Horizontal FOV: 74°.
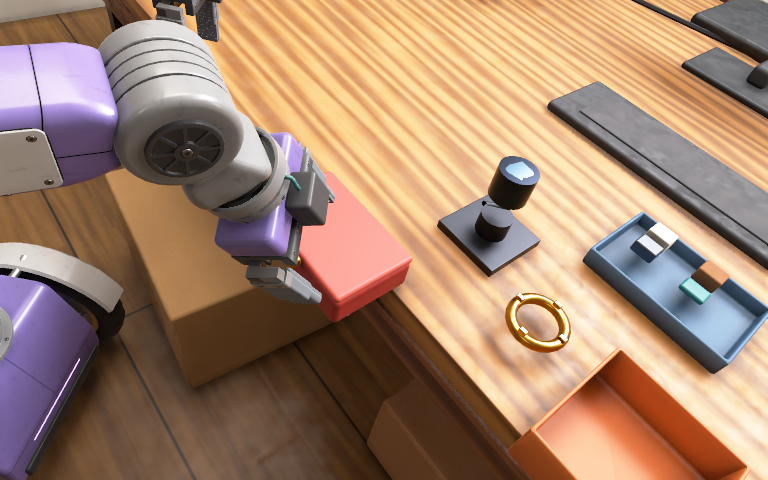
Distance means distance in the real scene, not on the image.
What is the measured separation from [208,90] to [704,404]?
2.424ft

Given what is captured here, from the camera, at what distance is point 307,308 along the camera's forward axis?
1.384m

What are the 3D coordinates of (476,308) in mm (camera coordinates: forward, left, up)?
(728, -133, -98)

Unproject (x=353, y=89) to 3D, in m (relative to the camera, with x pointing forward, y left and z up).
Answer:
(1.027, 0.062, 0.304)

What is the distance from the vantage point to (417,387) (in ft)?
3.801

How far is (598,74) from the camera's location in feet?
4.057

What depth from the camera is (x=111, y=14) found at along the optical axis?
1.658 m

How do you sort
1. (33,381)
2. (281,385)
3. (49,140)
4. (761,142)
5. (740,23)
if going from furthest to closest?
1. (740,23)
2. (281,385)
3. (761,142)
4. (33,381)
5. (49,140)

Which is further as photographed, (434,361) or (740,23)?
(740,23)

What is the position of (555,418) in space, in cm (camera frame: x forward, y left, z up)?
(62.8, -21.2, -22.1)

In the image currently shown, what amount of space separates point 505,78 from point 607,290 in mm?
577

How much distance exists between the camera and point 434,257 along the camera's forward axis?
2.548 ft

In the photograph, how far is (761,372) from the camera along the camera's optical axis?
0.738 meters

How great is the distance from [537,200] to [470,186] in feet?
0.401

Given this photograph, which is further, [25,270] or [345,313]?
[25,270]

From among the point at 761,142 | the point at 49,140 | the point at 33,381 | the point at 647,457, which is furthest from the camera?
the point at 761,142

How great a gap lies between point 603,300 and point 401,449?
0.609m

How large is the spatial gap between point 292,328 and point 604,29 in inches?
47.28

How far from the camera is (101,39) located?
2287mm

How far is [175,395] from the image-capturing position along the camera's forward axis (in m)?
1.334

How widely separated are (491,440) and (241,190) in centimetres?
50.4

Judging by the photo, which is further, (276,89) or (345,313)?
(276,89)

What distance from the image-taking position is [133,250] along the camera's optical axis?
1.356m
